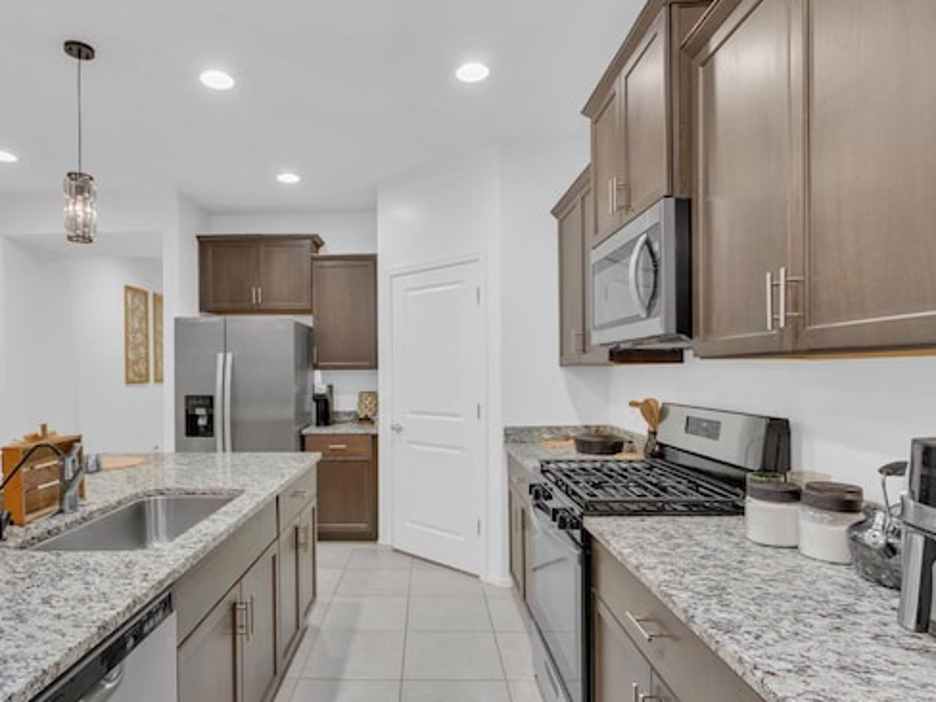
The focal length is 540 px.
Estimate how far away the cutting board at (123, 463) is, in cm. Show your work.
Edge pixels: (100, 461), (146, 461)
Real size: about 21.2 cm
Size in pixels = 146 - 100 = 46 px
Distance = focal length * real size / size in pixels = 540 * 21.2 / 46 = 248.9 cm
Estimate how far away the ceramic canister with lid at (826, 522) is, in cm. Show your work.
Edge pixels: (831, 480), (831, 563)
Real size: about 17.8 cm
Size in pixels = 563 - 480 = 83 px
Distance = focal length * real size / size in pixels = 540 * 17.8 / 83 = 115.8 cm
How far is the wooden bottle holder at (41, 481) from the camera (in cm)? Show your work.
Edge pixels: (42, 424), (42, 517)
Real size: about 26.0 cm
Size in pixels = 517 - 424 = 93 px
Distance = focal length * real size / size in pixels = 540 * 26.0 / 93 = 151.0 cm
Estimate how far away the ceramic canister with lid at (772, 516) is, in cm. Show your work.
Edge pixels: (772, 476), (772, 547)
Real size: about 16.6 cm
Size in pixels = 547 - 476 = 71 px
Distance = focal length * real size / size in pixels = 540 * 16.6 / 71 = 126.3 cm
